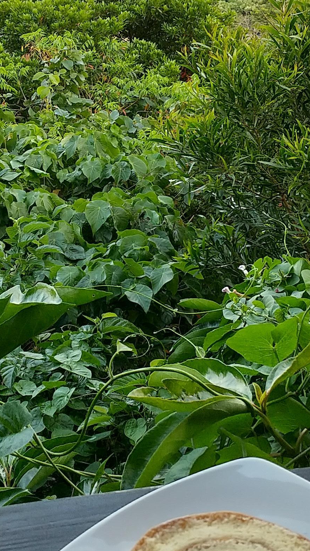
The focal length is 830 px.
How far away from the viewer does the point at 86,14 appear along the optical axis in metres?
4.47

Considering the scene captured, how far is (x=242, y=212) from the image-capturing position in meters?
1.28

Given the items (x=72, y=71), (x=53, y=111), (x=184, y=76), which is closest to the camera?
(x=53, y=111)

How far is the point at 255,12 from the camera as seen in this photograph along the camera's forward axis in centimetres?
152

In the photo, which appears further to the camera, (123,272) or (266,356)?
(123,272)

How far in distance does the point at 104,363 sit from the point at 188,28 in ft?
14.0

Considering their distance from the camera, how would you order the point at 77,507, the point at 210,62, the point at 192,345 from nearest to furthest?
the point at 77,507, the point at 192,345, the point at 210,62

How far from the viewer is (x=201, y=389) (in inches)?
22.4

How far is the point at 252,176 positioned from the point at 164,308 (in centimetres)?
35

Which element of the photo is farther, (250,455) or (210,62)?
(210,62)

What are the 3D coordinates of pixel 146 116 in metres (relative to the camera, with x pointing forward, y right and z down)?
(3.25, -0.03, -0.63)

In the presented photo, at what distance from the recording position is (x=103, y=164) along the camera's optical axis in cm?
160

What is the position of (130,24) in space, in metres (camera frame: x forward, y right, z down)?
(4.90, -0.14, -1.52)

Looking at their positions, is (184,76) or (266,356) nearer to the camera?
(266,356)

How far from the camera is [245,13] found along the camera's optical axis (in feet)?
16.5

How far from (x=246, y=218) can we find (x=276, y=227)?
5cm

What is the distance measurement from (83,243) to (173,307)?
6.5 inches

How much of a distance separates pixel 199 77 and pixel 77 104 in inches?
57.0

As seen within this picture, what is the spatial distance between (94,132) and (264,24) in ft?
2.18

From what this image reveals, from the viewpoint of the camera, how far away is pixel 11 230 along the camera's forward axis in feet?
3.94

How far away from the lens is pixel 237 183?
1.27 m

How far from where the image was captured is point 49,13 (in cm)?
445

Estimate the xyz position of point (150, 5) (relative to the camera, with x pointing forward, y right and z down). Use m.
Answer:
(4.82, -0.02, -1.60)
